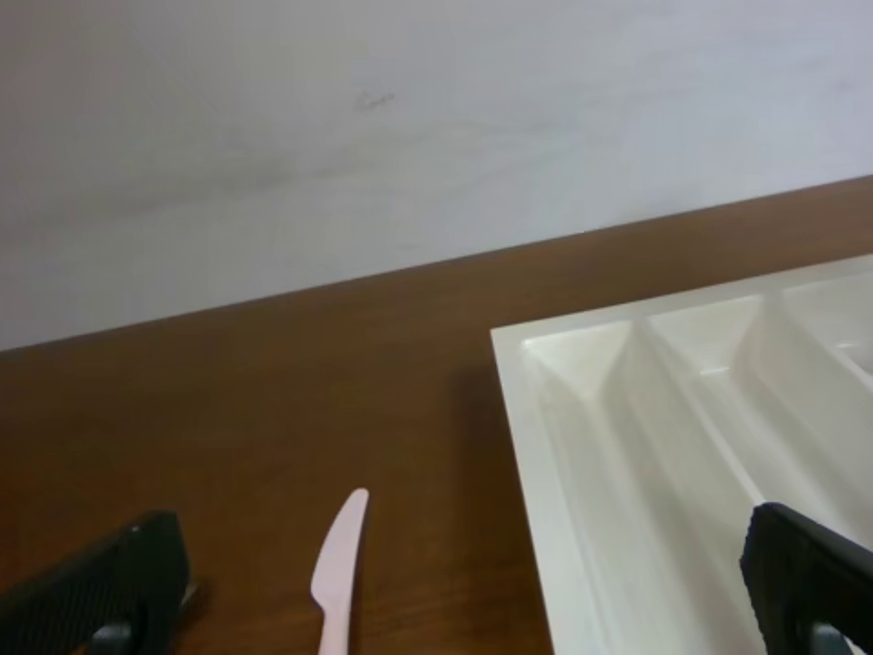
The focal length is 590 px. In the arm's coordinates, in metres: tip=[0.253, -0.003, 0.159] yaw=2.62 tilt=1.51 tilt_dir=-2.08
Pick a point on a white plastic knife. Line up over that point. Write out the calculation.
White plastic knife: at (331, 584)
Spot straight below the gripper: below the picture
Error right in the picture ≈ -0.102 m
Error up in the picture ≈ 0.129 m
Picture right, in the arm's axes = (cos(yaw), sin(yaw)) = (cos(2.62), sin(2.62)) = (-0.867, 0.498)
Picture up, in the arm's axes = (-sin(yaw), cos(yaw)) = (-0.498, -0.867)
Move = error right * picture right + error up * picture up = -0.102 * (-0.867, 0.498) + 0.129 * (-0.498, -0.867) = (0.024, -0.163) m
Goal = tip + move = (0.253, -0.003) + (0.024, -0.163) = (0.277, -0.166) m
Distance to move = sqrt(0.024^2 + (-0.163)^2) = 0.165 m
Lined up already (within 0.02 m)? 0.165 >= 0.02, so no
